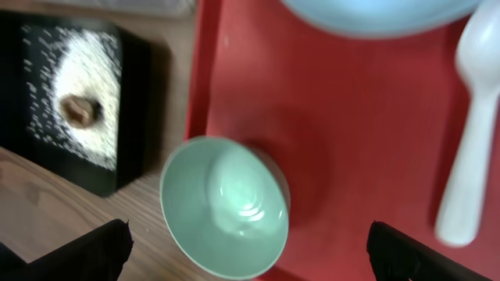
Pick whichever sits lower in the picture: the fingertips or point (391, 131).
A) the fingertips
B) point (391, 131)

A

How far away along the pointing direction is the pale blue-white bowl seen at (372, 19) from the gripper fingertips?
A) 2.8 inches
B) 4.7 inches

B

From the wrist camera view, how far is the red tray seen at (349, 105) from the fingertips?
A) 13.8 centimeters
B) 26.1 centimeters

A

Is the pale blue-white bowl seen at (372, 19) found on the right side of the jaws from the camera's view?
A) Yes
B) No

A

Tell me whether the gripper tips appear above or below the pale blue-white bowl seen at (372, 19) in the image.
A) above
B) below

B

